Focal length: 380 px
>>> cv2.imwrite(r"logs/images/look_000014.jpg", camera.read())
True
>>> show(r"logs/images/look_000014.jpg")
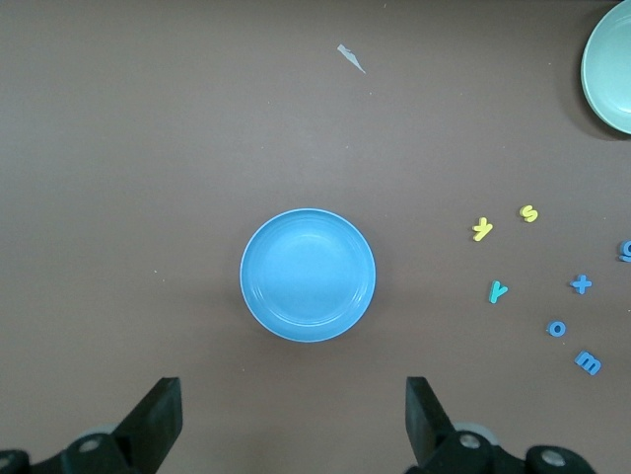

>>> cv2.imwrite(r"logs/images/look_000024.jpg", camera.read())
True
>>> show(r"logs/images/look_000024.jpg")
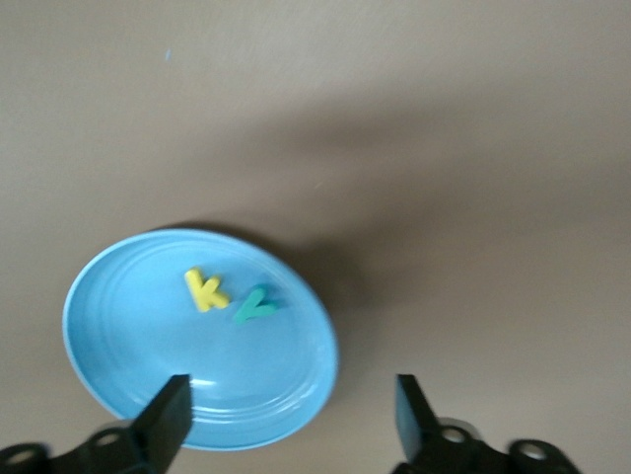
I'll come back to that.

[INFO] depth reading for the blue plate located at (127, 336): 29.1 centimeters.
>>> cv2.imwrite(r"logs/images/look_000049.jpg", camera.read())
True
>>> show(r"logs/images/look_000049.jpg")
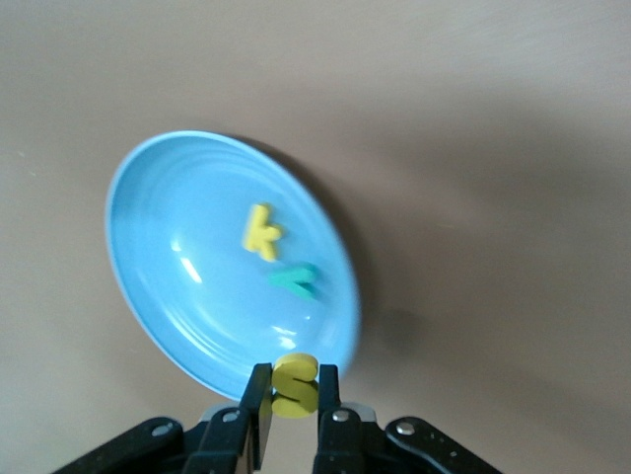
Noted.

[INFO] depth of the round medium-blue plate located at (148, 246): 28.4 centimeters.
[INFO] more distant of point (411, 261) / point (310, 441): Point (310, 441).
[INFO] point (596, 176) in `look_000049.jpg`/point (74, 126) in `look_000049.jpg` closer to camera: Point (596, 176) in `look_000049.jpg`.
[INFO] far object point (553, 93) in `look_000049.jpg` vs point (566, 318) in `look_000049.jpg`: Point (566, 318) in `look_000049.jpg`.
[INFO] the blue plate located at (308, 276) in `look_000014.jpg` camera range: 57.4 centimeters.
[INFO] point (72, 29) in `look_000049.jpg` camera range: 25.4 centimeters.
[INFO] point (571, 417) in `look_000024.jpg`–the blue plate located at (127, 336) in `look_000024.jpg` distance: 36.7 centimeters.
